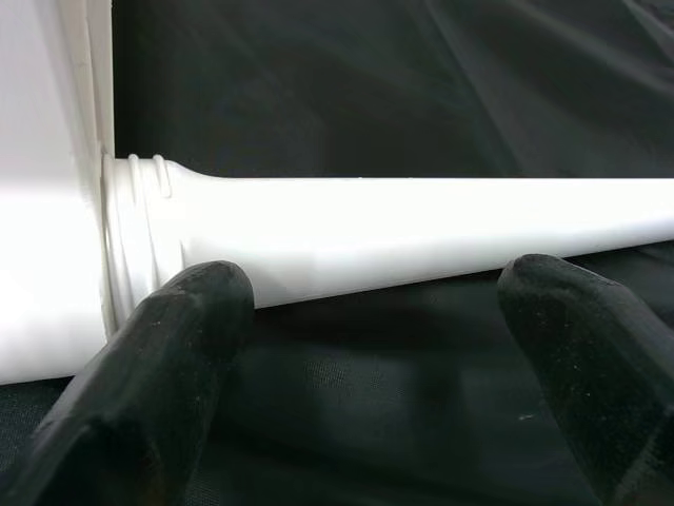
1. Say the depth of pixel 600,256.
184 mm
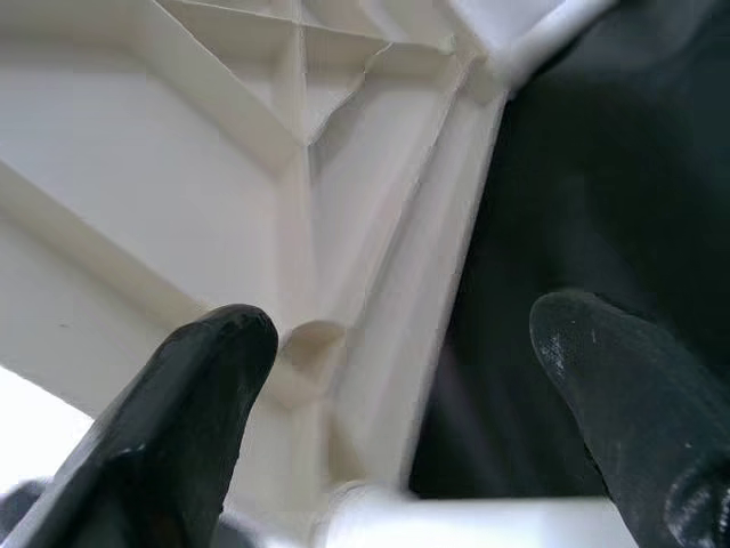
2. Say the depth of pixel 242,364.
83 mm
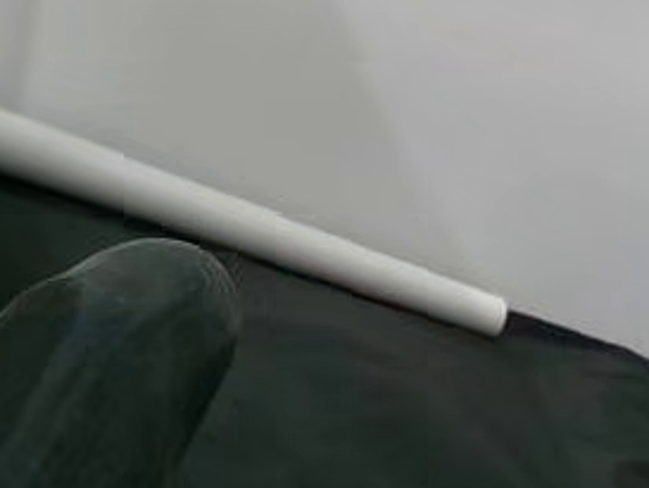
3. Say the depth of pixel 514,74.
594 mm
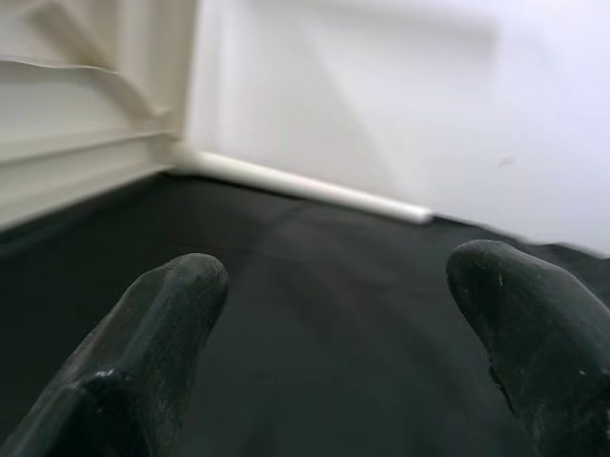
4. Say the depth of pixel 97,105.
383 mm
